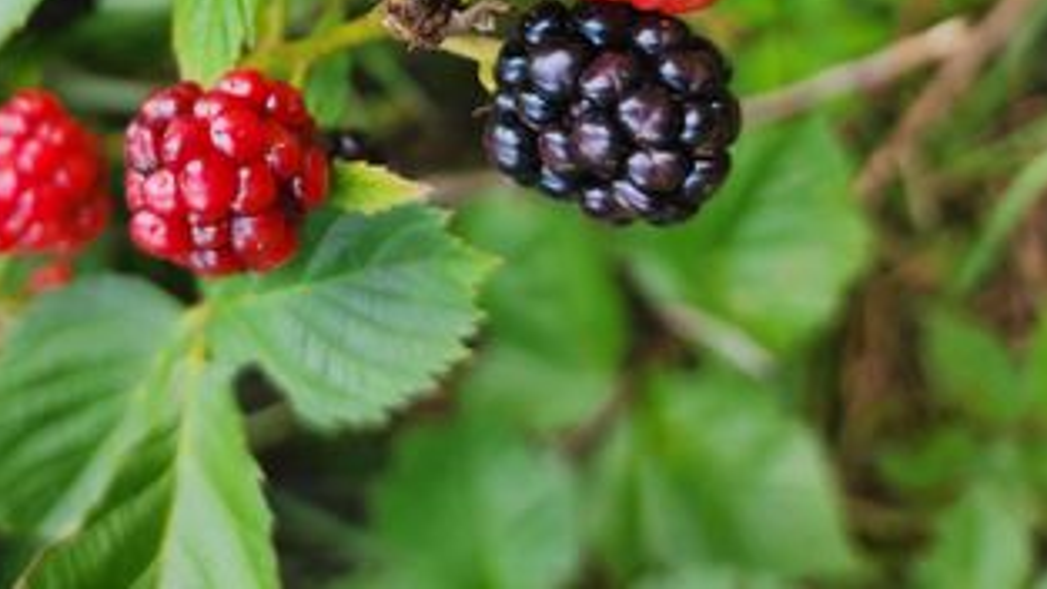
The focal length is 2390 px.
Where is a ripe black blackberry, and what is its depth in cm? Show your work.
Location: (613, 112)
Edges: (500, 71), (730, 158)
Size in the image = sqrt((730 - 500)^2 + (158 - 71)^2) = 246 px
Physical size: about 1.9 cm
Distance from the camera = focal length * physical size / size in the image = 2390 * 1.9 / 246 = 18.5 cm
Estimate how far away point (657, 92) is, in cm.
17.8
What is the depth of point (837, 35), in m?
0.293
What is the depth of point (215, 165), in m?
0.185
